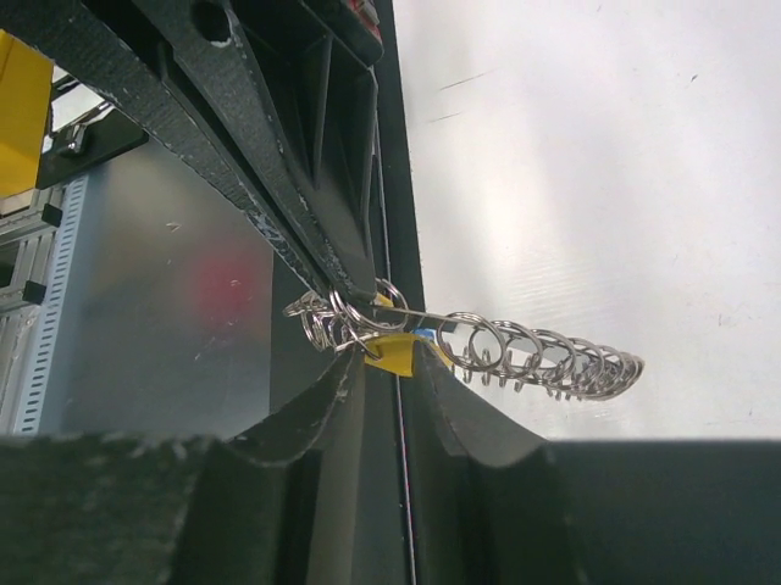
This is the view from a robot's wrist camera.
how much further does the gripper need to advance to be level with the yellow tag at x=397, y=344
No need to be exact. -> The approach-axis offset between the TCP and the yellow tag at x=397, y=344 is 1 centimeter.
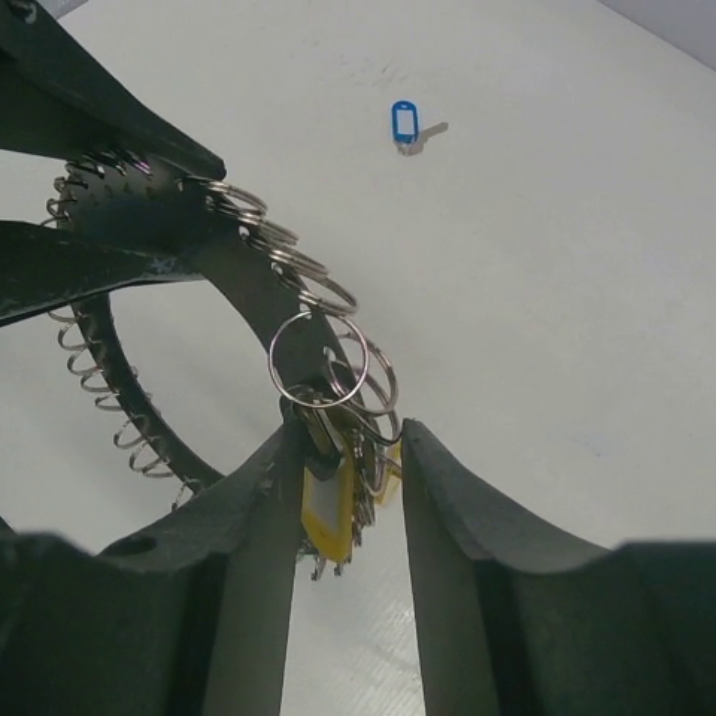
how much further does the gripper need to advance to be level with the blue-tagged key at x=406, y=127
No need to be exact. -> The approach-axis offset between the TCP and the blue-tagged key at x=406, y=127 is 40 centimeters.
